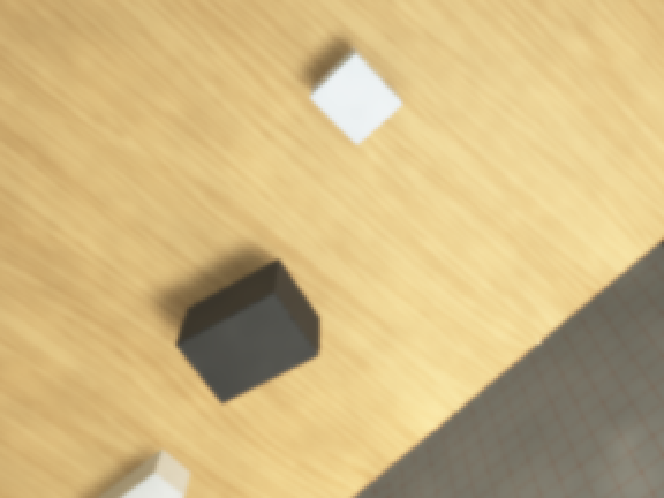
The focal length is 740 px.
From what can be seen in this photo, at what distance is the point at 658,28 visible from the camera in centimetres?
36.3

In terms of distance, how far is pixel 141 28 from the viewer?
0.36 m

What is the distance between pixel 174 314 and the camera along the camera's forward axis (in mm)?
430

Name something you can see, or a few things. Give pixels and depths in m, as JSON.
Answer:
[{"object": "box", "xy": [250, 333], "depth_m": 0.387}, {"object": "block", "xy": [356, 95], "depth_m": 0.357}]

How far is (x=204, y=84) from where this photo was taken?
1.222 ft

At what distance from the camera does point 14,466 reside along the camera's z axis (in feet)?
1.57

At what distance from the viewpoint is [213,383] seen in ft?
1.31

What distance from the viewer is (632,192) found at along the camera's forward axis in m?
0.40

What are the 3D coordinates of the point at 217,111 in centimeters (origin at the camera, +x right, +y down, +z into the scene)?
(-5.9, -7.1, 37.9)

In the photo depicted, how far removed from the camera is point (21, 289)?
0.42m
